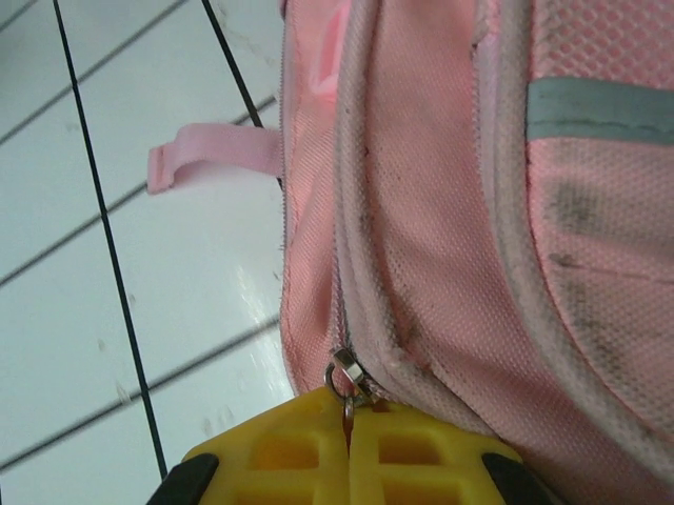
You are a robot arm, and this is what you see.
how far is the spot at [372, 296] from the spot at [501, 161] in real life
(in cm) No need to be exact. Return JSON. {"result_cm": 4}
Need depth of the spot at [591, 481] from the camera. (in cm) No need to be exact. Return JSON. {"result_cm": 7}
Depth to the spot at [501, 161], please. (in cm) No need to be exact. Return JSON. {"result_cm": 8}
